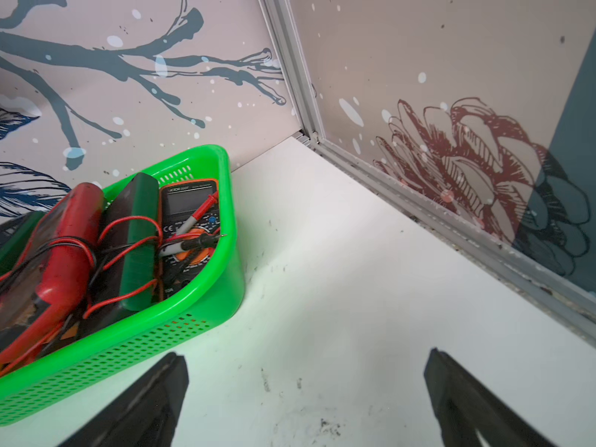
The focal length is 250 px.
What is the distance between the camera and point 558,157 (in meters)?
0.201

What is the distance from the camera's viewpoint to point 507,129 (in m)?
0.224

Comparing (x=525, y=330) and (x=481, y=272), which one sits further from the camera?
(x=481, y=272)

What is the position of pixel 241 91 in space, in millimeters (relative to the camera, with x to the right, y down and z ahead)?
(-115, -255, 519)

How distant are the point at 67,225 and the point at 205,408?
212 millimetres

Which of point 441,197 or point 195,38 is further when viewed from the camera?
point 195,38

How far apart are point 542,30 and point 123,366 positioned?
0.460m

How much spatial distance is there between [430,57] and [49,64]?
528 millimetres

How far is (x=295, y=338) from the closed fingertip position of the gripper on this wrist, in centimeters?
16.2

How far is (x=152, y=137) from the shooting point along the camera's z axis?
48.7 centimetres

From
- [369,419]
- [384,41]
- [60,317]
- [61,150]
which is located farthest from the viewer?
[61,150]

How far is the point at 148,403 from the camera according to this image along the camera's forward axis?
78 millimetres

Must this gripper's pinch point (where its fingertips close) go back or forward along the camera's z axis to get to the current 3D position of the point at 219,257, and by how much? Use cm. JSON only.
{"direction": "forward", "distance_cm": 11.7}

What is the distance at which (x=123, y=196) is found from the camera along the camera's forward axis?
0.986ft

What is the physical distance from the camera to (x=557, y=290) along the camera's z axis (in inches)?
9.48

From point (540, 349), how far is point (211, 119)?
0.566 meters

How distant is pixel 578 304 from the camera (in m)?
0.229

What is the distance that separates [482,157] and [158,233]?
348mm

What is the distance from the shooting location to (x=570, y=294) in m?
0.236

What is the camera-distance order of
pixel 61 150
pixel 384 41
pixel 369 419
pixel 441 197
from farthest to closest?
pixel 61 150 > pixel 441 197 > pixel 384 41 > pixel 369 419

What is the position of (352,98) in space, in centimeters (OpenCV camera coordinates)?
(9.0, -19.1, 40.5)

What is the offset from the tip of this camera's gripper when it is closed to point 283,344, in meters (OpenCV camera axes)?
(-0.017, 0.061, 0.152)

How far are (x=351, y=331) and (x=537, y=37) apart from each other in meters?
0.257

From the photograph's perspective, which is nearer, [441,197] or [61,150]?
[441,197]

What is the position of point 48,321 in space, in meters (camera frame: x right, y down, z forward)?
(-0.204, 0.075, 0.211)

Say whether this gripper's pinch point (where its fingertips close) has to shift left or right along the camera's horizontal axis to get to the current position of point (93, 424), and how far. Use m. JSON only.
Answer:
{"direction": "left", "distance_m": 0.054}

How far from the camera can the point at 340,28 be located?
0.344 metres
